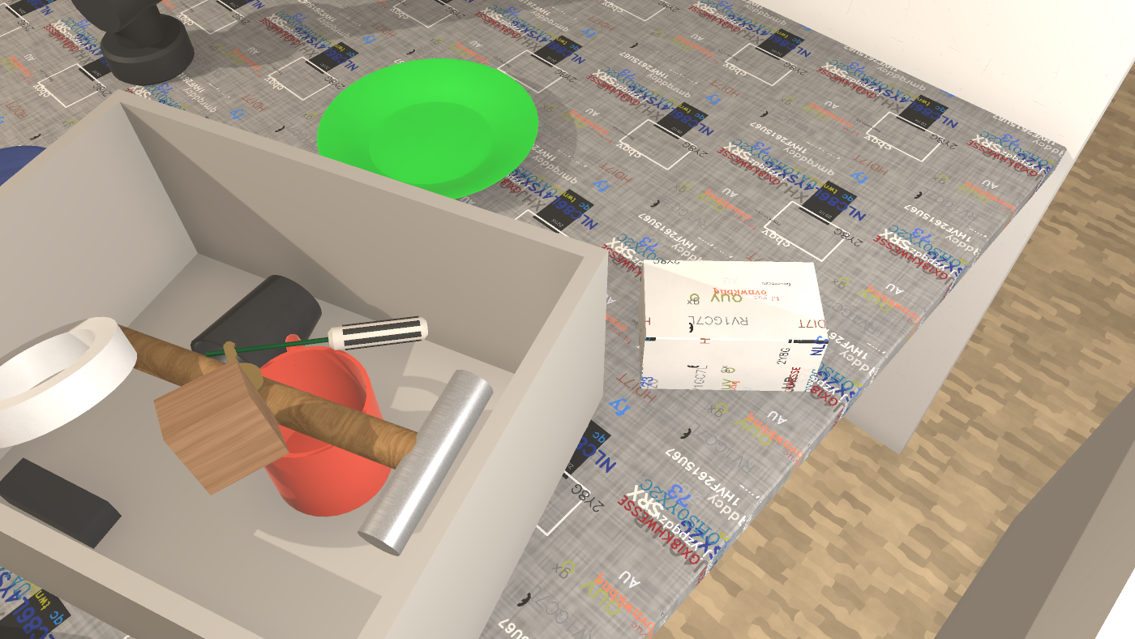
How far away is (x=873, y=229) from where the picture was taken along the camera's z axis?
79.1 centimetres

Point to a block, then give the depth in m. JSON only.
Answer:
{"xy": [58, 503], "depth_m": 0.606}

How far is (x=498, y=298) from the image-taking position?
2.047 feet

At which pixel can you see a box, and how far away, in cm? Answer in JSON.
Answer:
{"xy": [730, 325], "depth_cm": 64.1}

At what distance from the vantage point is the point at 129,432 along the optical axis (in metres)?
0.67

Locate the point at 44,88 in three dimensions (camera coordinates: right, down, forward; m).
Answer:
(-0.558, -0.246, 0.930)

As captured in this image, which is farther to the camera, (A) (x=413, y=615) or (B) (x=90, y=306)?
(B) (x=90, y=306)

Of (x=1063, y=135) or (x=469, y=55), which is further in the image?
(x=469, y=55)

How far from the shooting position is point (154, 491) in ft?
2.09

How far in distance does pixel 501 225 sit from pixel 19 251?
344 mm

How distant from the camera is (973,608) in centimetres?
97.6

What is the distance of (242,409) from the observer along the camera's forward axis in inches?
19.06

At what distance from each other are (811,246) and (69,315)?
2.011ft

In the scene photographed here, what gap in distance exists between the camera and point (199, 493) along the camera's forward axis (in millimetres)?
635

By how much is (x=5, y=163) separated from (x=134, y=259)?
0.759 feet

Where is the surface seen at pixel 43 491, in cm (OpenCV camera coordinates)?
(-36.8, 12.0, 61.2)

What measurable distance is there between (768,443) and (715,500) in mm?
65

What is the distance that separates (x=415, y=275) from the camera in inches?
25.57

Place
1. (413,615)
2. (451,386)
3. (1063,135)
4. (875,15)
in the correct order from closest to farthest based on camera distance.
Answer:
(413,615), (451,386), (1063,135), (875,15)
